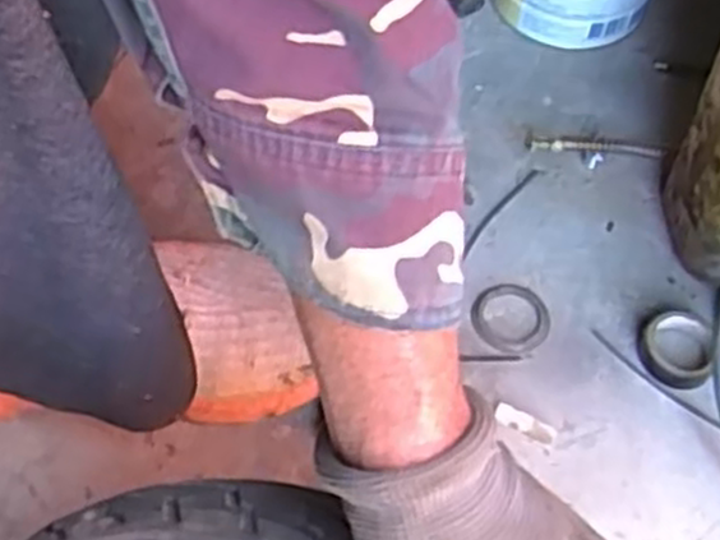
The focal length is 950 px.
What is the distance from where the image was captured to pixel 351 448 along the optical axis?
30.1 cm

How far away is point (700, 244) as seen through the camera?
61.0cm

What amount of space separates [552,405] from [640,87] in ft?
0.90

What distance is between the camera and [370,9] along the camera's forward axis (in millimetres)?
251

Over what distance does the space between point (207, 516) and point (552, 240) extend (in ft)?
1.23

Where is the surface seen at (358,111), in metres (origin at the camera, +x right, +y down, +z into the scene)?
(-0.001, -0.045, 0.269)

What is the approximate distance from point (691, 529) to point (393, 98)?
15.60 inches

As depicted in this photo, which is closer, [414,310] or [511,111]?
[414,310]

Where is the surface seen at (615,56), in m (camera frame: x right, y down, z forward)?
(0.198, -0.167, 0.742)

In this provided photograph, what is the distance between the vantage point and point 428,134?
27.5 cm

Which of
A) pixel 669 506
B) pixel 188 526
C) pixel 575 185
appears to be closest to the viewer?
pixel 188 526

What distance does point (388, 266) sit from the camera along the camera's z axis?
278 millimetres

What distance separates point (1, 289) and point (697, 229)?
41.6 centimetres

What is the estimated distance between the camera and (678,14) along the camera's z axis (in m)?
0.77

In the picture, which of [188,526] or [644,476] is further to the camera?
[644,476]

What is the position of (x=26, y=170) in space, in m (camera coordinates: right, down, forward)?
(-0.124, -0.037, 0.346)

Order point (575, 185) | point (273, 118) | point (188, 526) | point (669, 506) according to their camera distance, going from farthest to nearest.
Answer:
point (575, 185), point (669, 506), point (188, 526), point (273, 118)

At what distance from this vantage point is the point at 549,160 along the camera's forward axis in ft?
2.26

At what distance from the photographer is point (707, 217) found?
59.5 cm

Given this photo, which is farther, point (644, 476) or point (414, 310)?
point (644, 476)

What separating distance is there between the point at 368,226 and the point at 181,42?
0.257ft

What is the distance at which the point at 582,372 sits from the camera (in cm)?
60.6

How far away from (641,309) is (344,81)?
415 millimetres
